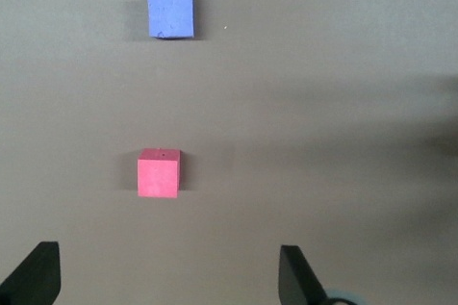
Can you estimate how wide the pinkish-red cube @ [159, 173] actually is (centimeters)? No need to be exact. About 6cm.
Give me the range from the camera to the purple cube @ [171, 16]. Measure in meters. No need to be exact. I'd estimate 0.52m.
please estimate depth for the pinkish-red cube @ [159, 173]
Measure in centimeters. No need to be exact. I'd estimate 56cm.
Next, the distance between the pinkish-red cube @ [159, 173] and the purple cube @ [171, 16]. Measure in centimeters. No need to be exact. It's about 23cm.
